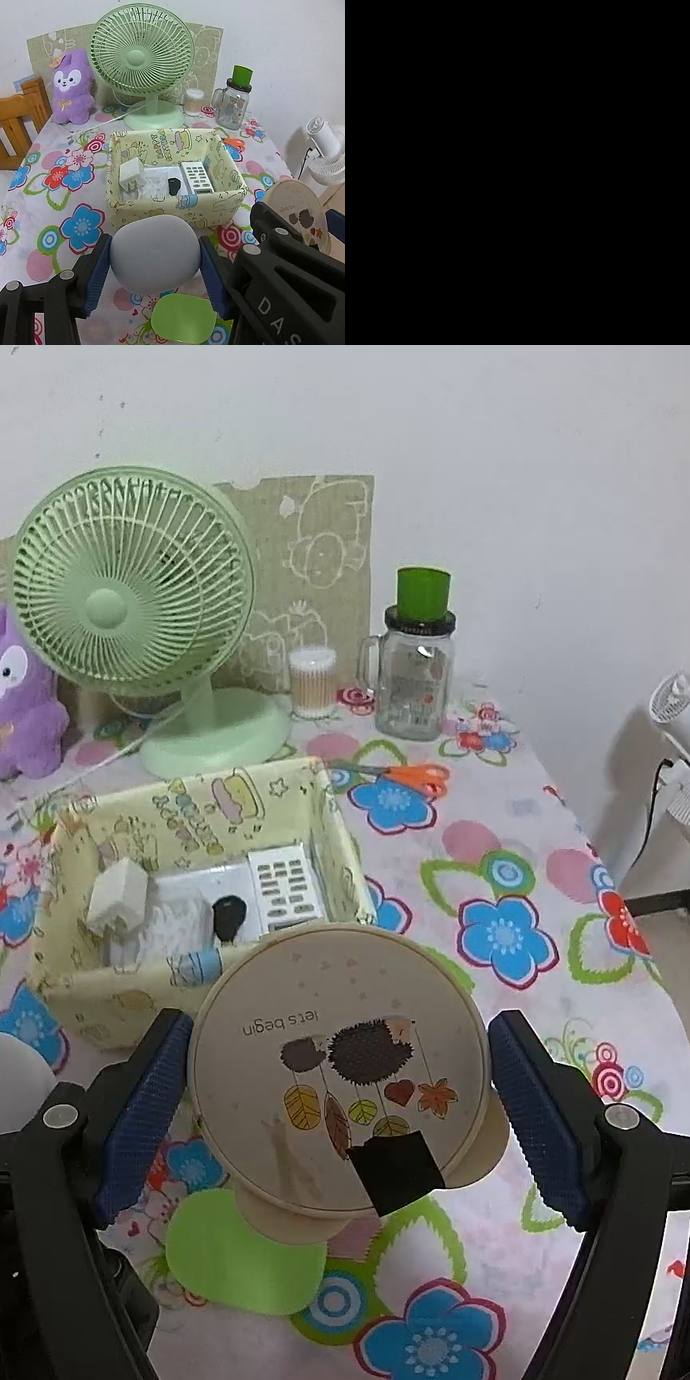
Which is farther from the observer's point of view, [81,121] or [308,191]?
[81,121]

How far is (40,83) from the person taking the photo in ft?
1.487

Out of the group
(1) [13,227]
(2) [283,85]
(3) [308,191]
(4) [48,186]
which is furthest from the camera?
(2) [283,85]

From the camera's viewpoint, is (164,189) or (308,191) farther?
(164,189)

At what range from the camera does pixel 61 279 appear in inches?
2.29

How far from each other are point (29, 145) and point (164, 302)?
746mm

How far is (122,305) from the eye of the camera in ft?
0.713

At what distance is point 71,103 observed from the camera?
0.456 meters

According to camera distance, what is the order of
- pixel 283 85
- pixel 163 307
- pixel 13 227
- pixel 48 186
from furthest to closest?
pixel 283 85 → pixel 48 186 → pixel 13 227 → pixel 163 307

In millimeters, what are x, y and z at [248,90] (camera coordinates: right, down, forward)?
(207, -221, 455)

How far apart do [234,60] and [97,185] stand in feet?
1.798

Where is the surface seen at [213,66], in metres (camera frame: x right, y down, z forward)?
(0.135, -0.338, 0.536)

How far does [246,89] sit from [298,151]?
24.17 inches

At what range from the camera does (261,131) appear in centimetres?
56.6

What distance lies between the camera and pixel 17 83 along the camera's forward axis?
0.443 meters

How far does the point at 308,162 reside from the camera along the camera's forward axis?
67.0 cm

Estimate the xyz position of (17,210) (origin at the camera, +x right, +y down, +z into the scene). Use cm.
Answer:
(-31.4, 7.1, 29.2)

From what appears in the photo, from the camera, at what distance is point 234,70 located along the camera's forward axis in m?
0.434

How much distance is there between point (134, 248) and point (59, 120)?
0.539m

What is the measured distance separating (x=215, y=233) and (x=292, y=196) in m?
0.208

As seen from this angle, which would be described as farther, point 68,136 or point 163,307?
point 68,136

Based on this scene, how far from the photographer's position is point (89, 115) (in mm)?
539

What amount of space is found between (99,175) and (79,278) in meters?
0.337
